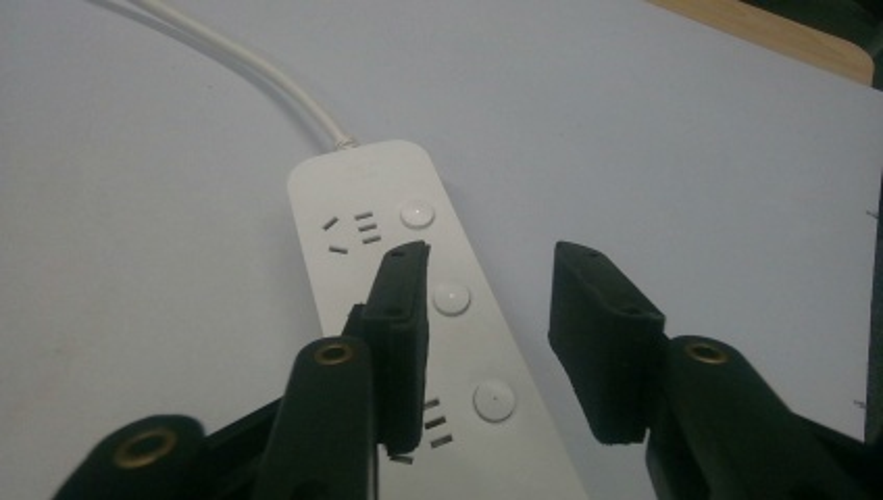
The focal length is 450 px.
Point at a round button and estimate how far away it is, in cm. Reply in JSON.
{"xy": [494, 396], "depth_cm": 15.6}
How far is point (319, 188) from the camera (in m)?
0.20
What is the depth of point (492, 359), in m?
0.16
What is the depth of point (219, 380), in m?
0.18
